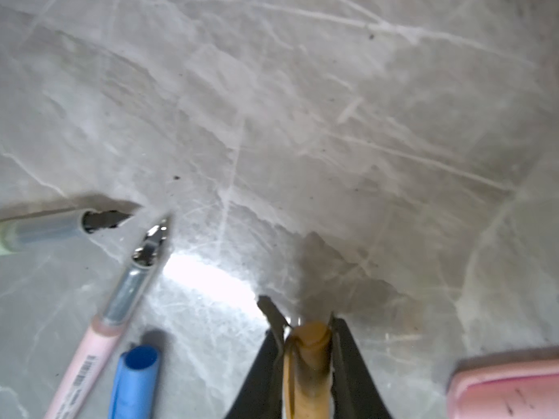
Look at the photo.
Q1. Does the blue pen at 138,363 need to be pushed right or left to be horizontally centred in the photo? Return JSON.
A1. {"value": "right"}

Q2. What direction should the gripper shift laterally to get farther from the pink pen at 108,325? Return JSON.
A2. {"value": "right"}

